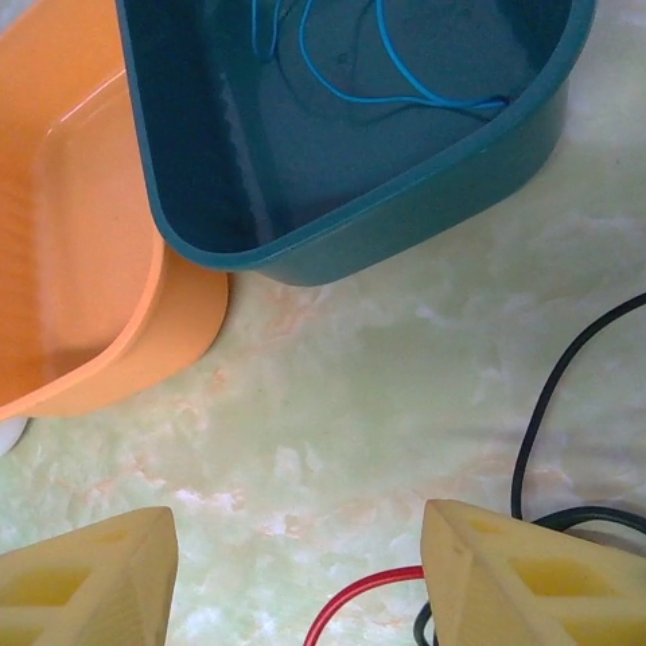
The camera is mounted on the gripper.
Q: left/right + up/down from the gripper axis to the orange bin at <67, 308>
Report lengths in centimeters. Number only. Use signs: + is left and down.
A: (14.0, 5.6)
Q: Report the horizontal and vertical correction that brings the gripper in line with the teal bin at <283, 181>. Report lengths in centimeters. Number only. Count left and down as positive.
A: (0.5, -2.8)
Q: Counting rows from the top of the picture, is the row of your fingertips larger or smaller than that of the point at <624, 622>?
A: Smaller
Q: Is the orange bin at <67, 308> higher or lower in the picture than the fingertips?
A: Higher
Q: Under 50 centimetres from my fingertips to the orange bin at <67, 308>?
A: Yep
